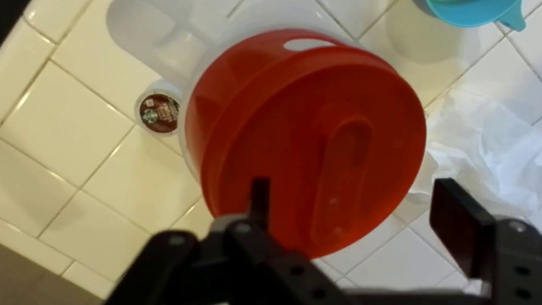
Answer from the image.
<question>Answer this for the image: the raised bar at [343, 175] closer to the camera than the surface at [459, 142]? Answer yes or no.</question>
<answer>Yes.</answer>
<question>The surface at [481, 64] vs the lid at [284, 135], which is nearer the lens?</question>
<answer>It's the lid at [284, 135].</answer>
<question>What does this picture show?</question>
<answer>A gripper is above a container with a round red lid on a white tiled surface, with a small coffee pod, a light blue item and crumpled white material nearby.</answer>
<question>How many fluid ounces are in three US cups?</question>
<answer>Three US cups equal 24 US fluid ounces.</answer>
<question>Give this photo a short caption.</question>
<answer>Red-lidded container on a tiled counter</answer>
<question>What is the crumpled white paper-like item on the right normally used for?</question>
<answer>Wiping or cleaning up</answer>
